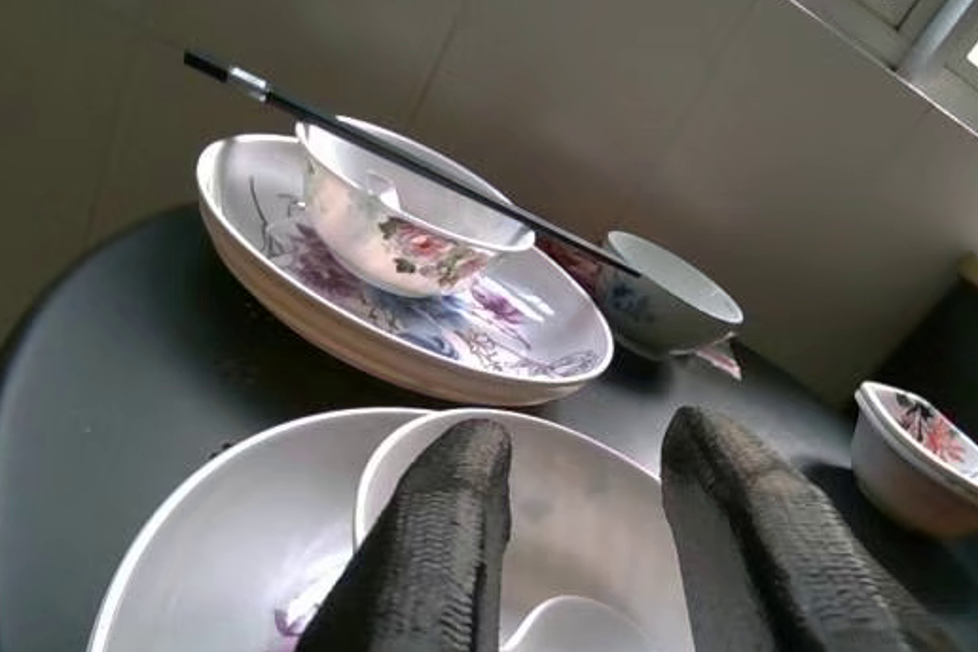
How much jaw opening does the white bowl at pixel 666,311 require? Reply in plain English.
The true width of the white bowl at pixel 666,311 is 9.2 centimeters.
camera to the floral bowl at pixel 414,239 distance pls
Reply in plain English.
The scene depth at the floral bowl at pixel 414,239 is 35.0 centimeters.
